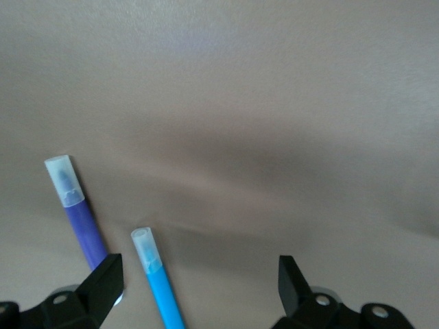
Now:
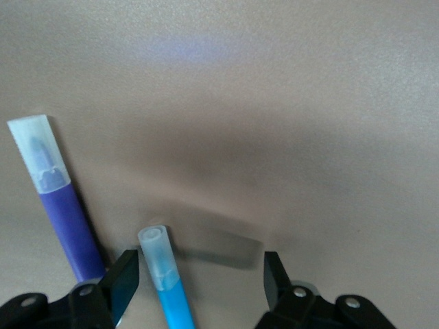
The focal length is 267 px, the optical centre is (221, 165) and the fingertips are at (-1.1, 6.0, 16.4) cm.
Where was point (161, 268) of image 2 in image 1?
[148, 257]
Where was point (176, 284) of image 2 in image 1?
[159, 269]
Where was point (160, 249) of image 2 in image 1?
[146, 243]
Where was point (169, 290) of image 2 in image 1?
[154, 273]
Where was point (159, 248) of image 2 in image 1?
[145, 243]
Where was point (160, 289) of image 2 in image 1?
[147, 272]
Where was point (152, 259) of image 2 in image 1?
[141, 250]
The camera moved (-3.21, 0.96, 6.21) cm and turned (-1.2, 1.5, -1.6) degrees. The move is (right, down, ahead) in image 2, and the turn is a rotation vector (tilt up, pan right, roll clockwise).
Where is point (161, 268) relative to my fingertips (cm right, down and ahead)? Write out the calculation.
Match in image 1: (148, 257)
Lens distortion: small
With the camera's turn undone = (148, 257) rotated by (1.2, -1.5, 1.6) degrees = (138, 249)
Shift in x = 138 - 161 = -23 px
Pixels from centre = 138 - 221 = -83 px
Depth = (focal length * move right - pixels from centre * move ahead) / shift = (267 * (-3.21) - (-83) * 6.21) / (-23) = (-857.07 - (-515.43)) / (-23) = -341.64 / (-23) = 14.9 cm
Right of the camera = (x - centre x) * depth / focal length = (161 - 221) * 14.9 / 267 = -3.3 cm
Down from the camera = (y - centre y) * depth / focal length = (268 - 165) * 14.9 / 267 = 5.7 cm
From the fingertips = (right, down, depth) - fingertips = (-3.3, 5.7, 14.9) - (-1.1, 6.0, 16.4) = (-2.2, -0.3, -1.5) cm
Is that point where the fingertips would close? maybe
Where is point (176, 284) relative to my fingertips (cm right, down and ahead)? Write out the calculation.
Match in image 1: (159, 269)
Lens distortion: small
With the camera's turn undone = (159, 269) rotated by (1.2, -1.5, 1.6) degrees = (149, 261)
Shift in x = 149 - 176 = -27 px
Pixels from centre = 149 - 221 = -72 px
Depth = (focal length * move right - pixels from centre * move ahead) / shift = (267 * (-3.21) - (-72) * 6.21) / (-27) = (-857.07 - (-447.12)) / (-27) = -409.95 / (-27) = 15.2 cm
Right of the camera = (x - centre x) * depth / focal length = (176 - 221) * 15.2 / 267 = -2.6 cm
Down from the camera = (y - centre y) * depth / focal length = (284 - 165) * 15.2 / 267 = 6.8 cm
From the fingertips = (right, down, depth) - fingertips = (-2.6, 6.8, 15.2) - (-1.1, 6.0, 16.4) = (-1.5, 0.8, -1.2) cm
Is that point where the fingertips would close? yes
